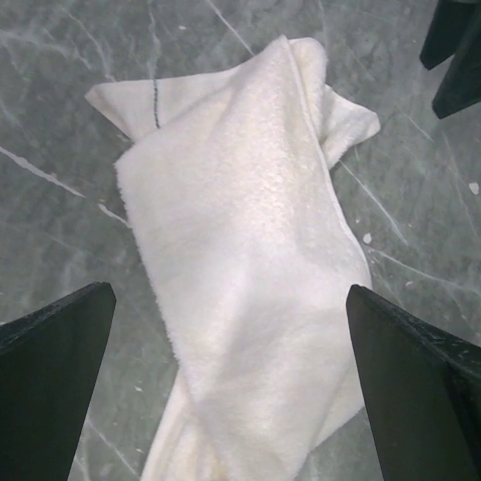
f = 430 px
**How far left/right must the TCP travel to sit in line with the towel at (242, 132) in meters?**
0.002 meters to the right

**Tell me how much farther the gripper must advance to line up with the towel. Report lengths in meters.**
~0.165 meters

